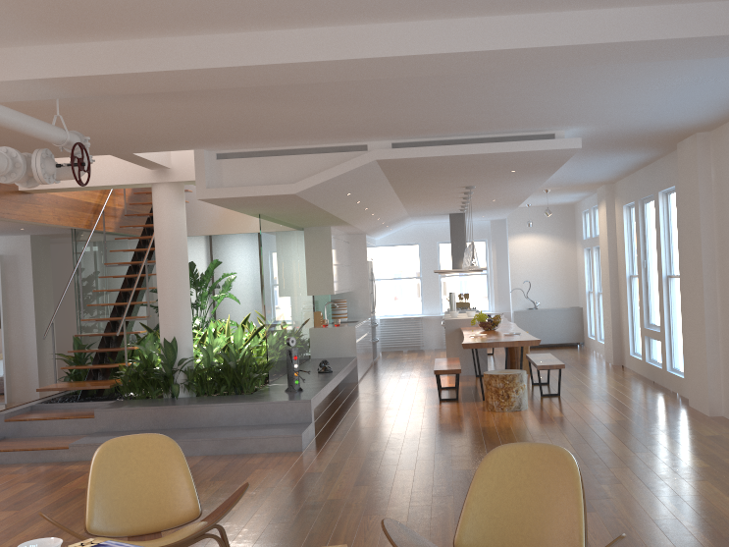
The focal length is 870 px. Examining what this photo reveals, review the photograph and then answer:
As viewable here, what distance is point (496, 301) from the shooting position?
1734cm

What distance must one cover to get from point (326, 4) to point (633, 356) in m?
9.11

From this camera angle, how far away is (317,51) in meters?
4.56

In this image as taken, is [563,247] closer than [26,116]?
No

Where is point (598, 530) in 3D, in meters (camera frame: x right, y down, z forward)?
(1.31, 1.45, 4.82)

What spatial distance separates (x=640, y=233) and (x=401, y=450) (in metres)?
5.44

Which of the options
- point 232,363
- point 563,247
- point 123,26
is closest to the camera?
point 123,26

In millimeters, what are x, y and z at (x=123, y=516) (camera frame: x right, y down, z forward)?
(-1185, 1193, 4317)

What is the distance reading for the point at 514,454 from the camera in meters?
3.72

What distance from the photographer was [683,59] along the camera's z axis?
15.9 feet

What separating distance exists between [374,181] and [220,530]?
539cm

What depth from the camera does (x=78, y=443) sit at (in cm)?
786

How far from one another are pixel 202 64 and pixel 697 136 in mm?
5349

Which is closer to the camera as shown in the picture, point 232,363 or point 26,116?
point 26,116

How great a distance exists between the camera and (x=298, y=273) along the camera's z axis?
12.1 m

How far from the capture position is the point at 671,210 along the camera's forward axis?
10076 mm

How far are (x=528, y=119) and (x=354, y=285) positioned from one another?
832cm

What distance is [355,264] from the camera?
15.1 m

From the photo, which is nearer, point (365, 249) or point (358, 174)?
point (358, 174)

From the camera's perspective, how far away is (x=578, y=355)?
48.2 ft

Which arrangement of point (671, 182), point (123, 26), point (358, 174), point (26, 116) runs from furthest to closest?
point (671, 182) → point (358, 174) → point (26, 116) → point (123, 26)

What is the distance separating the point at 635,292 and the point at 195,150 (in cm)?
691

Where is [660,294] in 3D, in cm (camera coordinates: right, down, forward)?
(356, 25, 1030)
